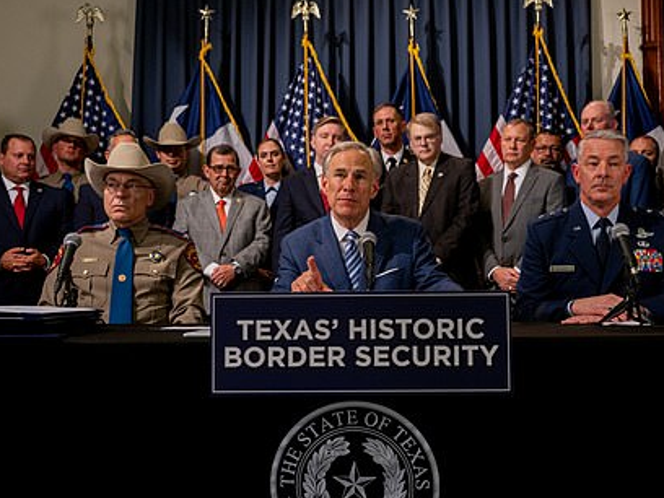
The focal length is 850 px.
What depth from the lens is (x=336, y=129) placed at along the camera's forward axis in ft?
16.1

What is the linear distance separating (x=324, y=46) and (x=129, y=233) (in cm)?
360

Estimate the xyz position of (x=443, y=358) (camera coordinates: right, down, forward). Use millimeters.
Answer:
(233, 229, 1760)

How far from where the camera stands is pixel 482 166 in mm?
5932

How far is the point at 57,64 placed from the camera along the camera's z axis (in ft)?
21.7

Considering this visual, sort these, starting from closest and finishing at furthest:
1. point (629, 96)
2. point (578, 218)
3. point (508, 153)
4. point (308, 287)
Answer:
1. point (308, 287)
2. point (578, 218)
3. point (508, 153)
4. point (629, 96)

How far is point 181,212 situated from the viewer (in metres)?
4.89

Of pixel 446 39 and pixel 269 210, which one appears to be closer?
pixel 269 210

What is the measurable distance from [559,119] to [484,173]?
0.72 metres

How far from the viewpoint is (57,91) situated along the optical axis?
6.62 m

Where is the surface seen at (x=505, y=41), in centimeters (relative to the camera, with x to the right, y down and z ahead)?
(130, -156, 631)

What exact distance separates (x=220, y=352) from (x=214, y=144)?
14.9ft

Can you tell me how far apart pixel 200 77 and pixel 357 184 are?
12.3 ft

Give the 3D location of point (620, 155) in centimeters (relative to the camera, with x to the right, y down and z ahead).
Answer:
(101, -33, 292)

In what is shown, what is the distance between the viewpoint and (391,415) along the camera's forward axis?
180 centimetres

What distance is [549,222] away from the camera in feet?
9.76

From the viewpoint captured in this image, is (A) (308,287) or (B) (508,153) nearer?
(A) (308,287)

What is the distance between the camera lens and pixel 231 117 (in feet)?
20.5

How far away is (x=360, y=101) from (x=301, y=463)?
4.84 m

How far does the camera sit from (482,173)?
590 cm

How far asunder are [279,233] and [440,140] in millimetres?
1083

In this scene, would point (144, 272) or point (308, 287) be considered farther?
point (144, 272)

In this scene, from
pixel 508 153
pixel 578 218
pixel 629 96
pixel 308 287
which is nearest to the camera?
pixel 308 287
